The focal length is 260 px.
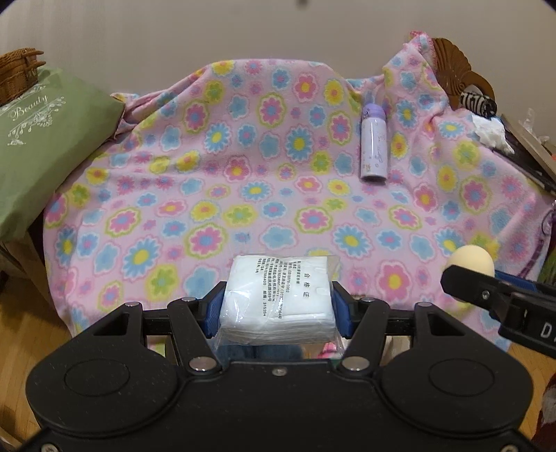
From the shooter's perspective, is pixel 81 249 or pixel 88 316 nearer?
pixel 88 316

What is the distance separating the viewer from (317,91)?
0.53m

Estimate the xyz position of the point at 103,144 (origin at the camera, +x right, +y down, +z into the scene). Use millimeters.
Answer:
(-439, -207, 510)

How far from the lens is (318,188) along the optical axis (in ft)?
1.78

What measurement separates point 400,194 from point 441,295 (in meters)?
0.27

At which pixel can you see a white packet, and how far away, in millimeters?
(278, 299), 122 millimeters

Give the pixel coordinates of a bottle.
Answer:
(373, 142)

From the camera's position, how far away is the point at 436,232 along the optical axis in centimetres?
42.1

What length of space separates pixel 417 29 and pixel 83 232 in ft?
3.00

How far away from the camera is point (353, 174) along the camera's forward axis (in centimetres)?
58.8

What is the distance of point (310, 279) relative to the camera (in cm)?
13.1

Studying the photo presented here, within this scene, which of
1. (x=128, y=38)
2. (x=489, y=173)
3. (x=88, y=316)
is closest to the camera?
(x=88, y=316)

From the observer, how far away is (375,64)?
0.54m

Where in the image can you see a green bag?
(45,138)

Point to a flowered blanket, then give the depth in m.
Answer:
(278,167), 0.578 m

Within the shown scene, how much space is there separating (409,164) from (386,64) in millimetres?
253

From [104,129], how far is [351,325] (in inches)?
24.91

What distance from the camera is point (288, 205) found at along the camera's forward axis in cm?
48.5

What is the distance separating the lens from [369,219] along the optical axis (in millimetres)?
454

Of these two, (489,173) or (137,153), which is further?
(137,153)

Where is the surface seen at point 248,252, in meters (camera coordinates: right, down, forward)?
(-0.045, 0.036, 0.369)
